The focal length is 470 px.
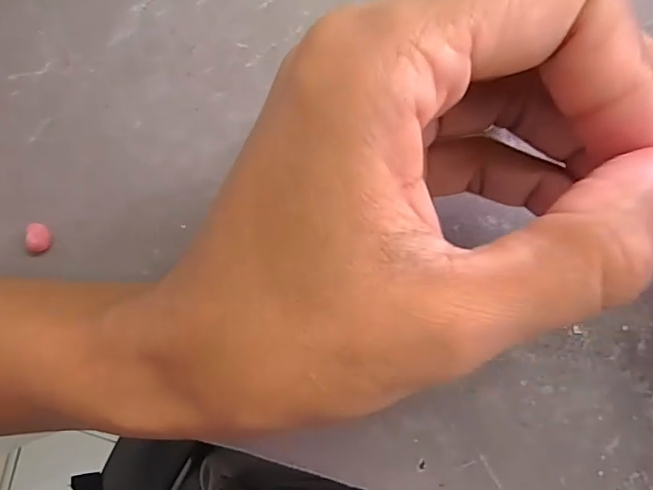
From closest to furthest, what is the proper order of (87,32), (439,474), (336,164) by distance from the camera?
1. (336,164)
2. (439,474)
3. (87,32)

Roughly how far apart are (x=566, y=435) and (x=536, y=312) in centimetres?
9.4

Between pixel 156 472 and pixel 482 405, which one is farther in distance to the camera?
pixel 156 472

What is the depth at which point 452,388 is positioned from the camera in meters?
0.160

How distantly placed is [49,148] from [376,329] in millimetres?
153

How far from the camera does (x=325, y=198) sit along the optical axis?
0.286 feet

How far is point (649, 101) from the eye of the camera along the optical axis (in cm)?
9.6

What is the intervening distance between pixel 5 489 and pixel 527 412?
3.839 ft

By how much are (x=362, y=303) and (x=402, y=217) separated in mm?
18

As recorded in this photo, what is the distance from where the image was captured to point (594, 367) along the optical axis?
163mm

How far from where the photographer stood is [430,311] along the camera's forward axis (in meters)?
0.089

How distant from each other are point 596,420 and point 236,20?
18.5 centimetres

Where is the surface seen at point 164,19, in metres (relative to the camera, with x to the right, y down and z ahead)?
(-0.063, -0.086, 0.178)

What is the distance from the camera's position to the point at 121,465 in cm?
38.4

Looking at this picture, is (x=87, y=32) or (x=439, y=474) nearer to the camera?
(x=439, y=474)

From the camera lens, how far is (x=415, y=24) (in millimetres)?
86

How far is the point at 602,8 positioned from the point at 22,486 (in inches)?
49.97

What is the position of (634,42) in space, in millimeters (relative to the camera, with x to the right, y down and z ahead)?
(52, -35, 94)

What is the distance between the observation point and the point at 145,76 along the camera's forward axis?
176 mm

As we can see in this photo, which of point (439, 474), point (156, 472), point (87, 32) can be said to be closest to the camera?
point (439, 474)

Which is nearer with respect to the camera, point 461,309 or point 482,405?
point 461,309

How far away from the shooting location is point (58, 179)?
170 millimetres

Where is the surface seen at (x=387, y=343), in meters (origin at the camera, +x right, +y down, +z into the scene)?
(0.011, 0.019, 0.089)
